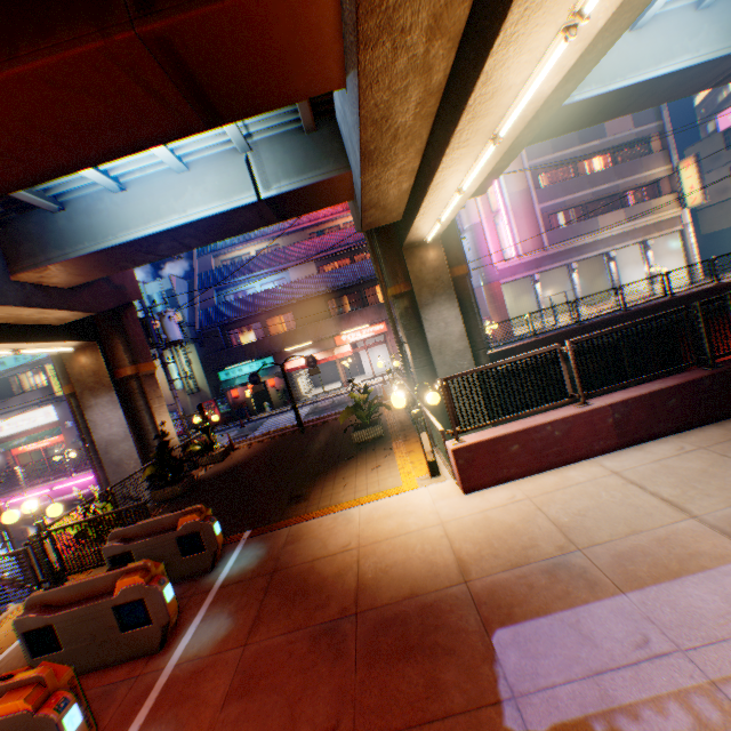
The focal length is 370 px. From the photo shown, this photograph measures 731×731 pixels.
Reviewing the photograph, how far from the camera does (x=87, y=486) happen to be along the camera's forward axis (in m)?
18.1

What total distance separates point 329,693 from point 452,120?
7854mm

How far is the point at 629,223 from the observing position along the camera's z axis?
1063 inches

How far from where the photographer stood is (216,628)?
5285mm

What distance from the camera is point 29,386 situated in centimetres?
2888

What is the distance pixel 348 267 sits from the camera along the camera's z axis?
27375 mm

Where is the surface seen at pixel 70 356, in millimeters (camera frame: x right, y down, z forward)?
(-11707, -340, 14492)

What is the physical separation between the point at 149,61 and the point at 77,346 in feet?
42.6

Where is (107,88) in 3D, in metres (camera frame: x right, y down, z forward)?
(-3.52, -3.78, 4.99)

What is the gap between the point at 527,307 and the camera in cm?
3509

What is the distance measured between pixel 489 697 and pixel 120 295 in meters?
16.4

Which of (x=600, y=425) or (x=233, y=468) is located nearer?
(x=600, y=425)

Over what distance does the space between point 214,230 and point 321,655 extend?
10647 millimetres

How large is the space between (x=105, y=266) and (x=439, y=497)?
1159 centimetres

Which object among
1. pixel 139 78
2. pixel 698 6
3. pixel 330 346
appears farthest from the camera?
pixel 330 346

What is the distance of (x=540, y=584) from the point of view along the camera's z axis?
4359 millimetres

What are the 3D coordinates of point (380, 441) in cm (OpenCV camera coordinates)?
(49, 244, 1172)

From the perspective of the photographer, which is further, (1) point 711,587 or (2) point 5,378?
(2) point 5,378

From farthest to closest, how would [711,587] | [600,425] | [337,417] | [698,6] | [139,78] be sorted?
[337,417] → [698,6] → [600,425] → [139,78] → [711,587]

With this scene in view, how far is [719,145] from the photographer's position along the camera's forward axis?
107ft

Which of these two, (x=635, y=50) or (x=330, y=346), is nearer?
(x=635, y=50)

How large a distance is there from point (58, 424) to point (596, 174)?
45.1 m

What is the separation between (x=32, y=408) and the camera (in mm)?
28406
